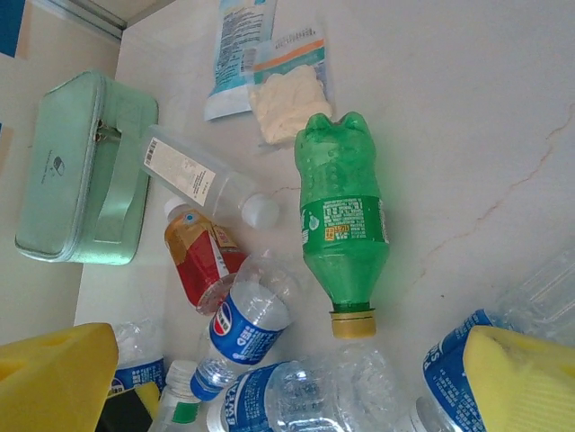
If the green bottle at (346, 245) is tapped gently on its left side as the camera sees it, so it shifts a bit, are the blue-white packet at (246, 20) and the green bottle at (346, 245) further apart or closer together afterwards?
Further apart
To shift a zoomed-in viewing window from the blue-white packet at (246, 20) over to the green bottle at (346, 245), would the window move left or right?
Right
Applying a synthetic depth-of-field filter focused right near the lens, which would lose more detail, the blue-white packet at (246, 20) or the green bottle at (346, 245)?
The blue-white packet
